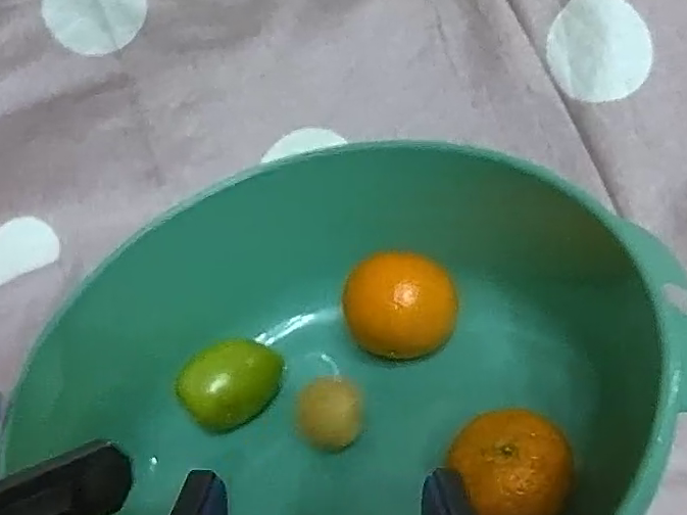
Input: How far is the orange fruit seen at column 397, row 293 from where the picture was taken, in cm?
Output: 23.5cm
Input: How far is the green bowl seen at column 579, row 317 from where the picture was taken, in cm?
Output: 20.6cm
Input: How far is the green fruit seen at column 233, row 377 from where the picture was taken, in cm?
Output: 24.8cm
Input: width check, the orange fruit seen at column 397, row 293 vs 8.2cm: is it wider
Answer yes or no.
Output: no
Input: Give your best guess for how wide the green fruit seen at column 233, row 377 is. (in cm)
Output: 4.1cm
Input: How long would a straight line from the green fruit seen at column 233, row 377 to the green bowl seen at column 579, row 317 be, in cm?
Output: 13.4cm
